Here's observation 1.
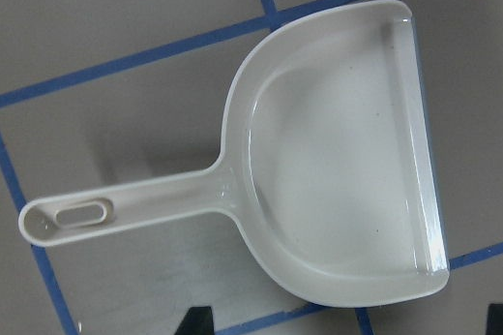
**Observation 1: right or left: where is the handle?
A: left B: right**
A: left

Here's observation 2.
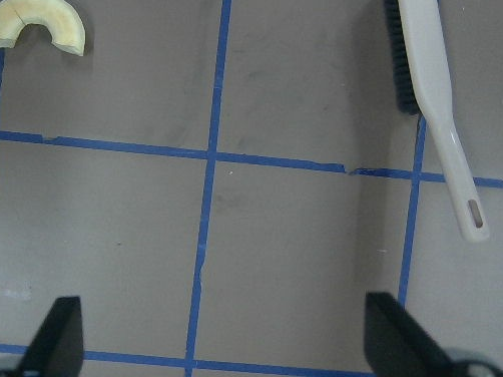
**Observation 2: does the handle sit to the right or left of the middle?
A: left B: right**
B: right

